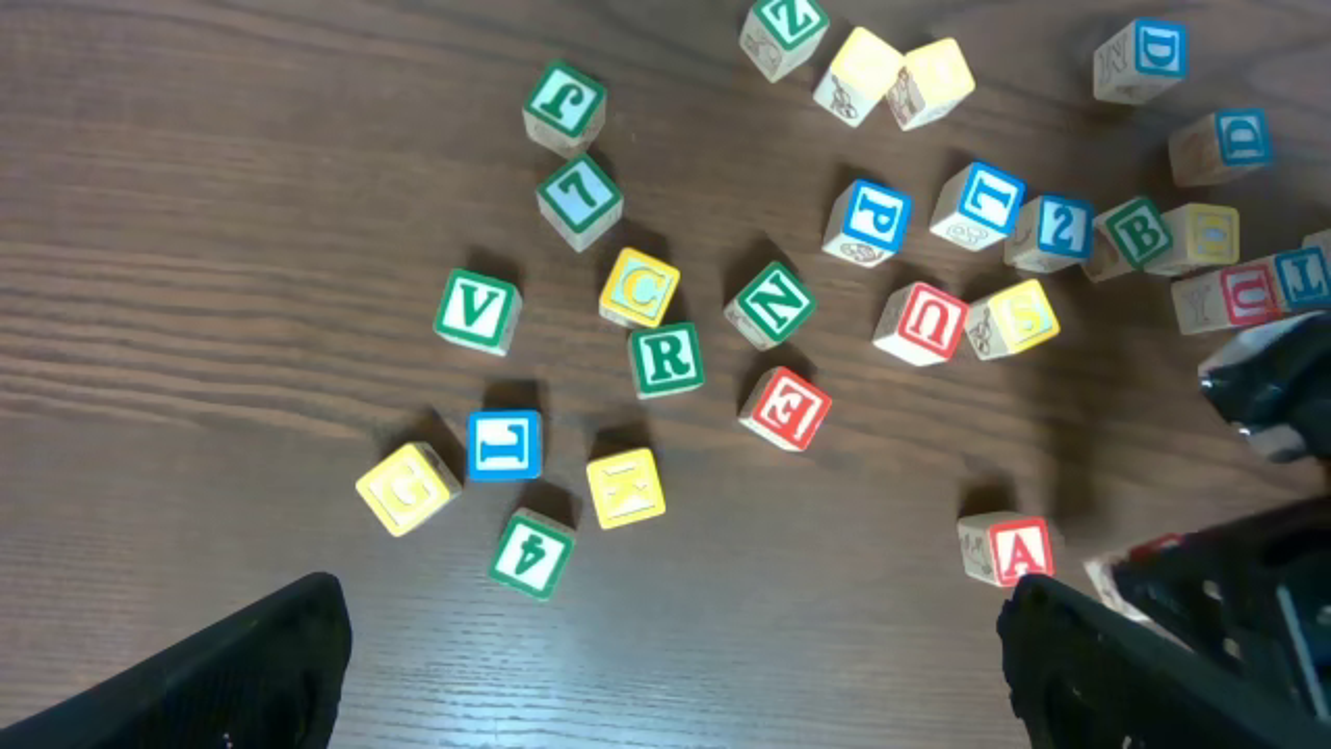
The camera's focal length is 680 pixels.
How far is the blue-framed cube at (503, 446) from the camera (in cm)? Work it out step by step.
Actual size: about 3.2 cm
Edge pixels: (468, 446), (541, 446)
Apparent size = 541 - 468 = 73 px
Depth = focal length * actual size / apparent size = 680 * 3.2 / 73 = 29.8 cm
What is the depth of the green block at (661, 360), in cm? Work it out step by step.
Actual size: about 3.2 cm
Edge pixels: (633, 366), (701, 353)
Apparent size = sqrt((701 - 633)^2 + (366 - 353)^2) = 69 px
Depth = focal length * actual size / apparent size = 680 * 3.2 / 69 = 31.5 cm
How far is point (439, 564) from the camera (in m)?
0.32
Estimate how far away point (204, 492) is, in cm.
31.2
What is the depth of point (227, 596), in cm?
30.8
